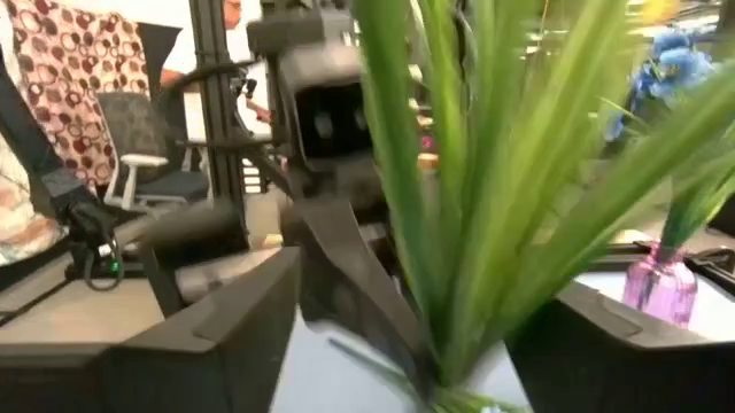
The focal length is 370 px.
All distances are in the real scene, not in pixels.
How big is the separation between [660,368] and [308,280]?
12.7 cm

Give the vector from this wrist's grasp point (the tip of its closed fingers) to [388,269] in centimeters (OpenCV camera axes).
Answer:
(-0.2, 0.6, 3.1)

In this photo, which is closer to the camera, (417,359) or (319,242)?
(417,359)

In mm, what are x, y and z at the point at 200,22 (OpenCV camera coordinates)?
(-238, -259, 530)

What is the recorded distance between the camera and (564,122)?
2.75 inches

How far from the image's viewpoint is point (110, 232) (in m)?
0.639

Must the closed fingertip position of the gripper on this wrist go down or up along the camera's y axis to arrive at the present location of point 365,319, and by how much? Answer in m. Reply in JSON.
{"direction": "down", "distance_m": 0.025}

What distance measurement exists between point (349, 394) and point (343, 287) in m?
0.277

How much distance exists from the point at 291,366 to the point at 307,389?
0.138 feet

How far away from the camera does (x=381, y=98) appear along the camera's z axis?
0.301 ft

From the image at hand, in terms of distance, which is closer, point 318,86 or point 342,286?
point 342,286

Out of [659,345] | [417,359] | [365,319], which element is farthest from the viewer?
[365,319]

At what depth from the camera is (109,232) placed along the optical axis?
636 millimetres

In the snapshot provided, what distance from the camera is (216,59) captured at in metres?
0.550

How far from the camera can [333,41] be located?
0.673 ft

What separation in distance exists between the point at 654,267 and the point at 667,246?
27 millimetres

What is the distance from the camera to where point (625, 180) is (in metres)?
0.067

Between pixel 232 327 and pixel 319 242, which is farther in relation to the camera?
pixel 319 242

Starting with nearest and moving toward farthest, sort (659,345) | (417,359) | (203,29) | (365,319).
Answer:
(659,345) < (417,359) < (365,319) < (203,29)

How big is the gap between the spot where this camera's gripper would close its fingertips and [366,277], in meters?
0.032

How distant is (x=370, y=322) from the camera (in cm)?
13.8

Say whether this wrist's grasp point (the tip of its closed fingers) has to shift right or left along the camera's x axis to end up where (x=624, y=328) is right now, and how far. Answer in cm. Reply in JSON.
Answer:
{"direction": "right", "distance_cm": 3.3}

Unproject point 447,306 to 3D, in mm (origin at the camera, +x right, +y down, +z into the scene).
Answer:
(20, 26, 93)

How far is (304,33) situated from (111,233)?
2.015 feet

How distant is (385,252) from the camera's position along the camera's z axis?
0.150 metres

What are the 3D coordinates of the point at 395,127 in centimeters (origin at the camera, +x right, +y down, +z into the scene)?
(0.7, -1.9, 9.3)

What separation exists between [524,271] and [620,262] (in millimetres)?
658
